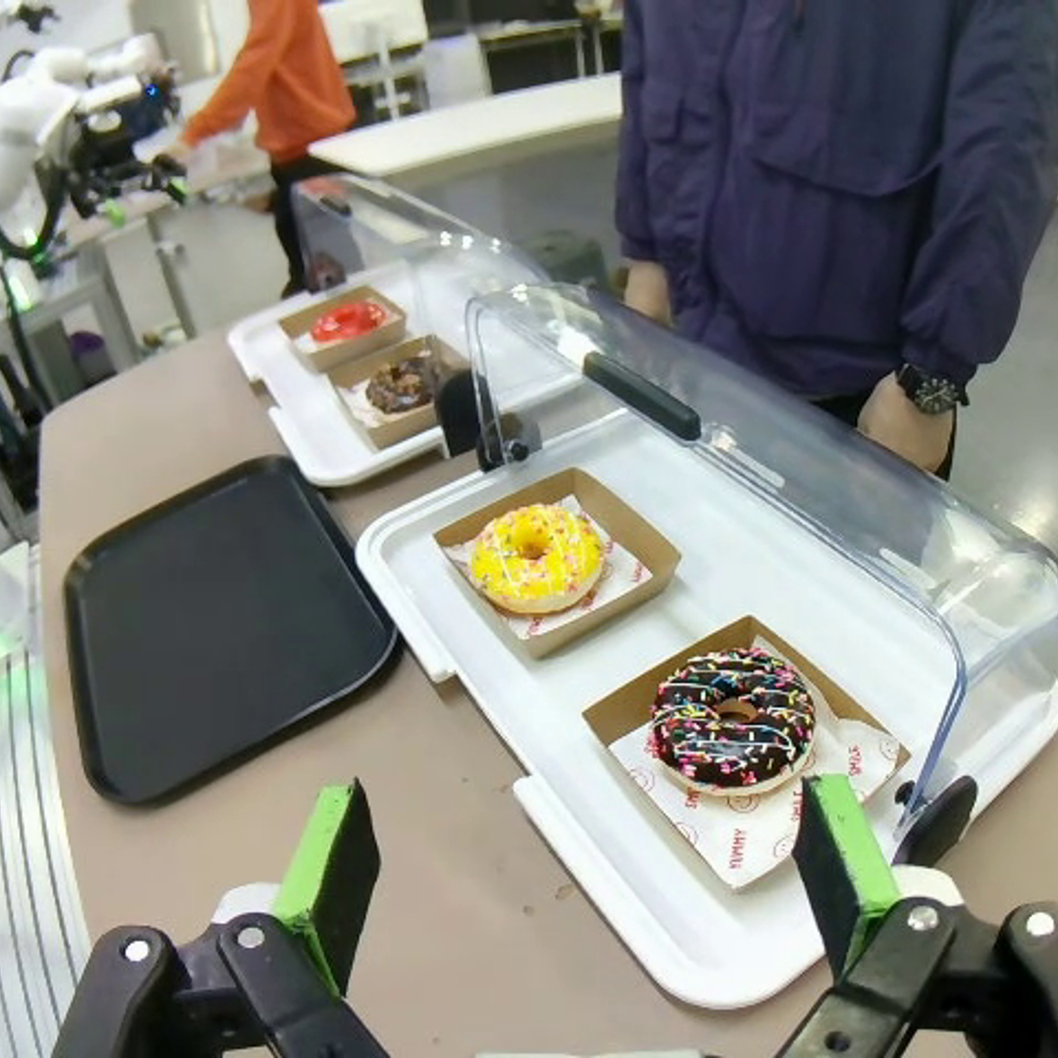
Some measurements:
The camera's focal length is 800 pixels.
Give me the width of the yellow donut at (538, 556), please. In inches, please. 3.7 in
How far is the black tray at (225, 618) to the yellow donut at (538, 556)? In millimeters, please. 264 mm
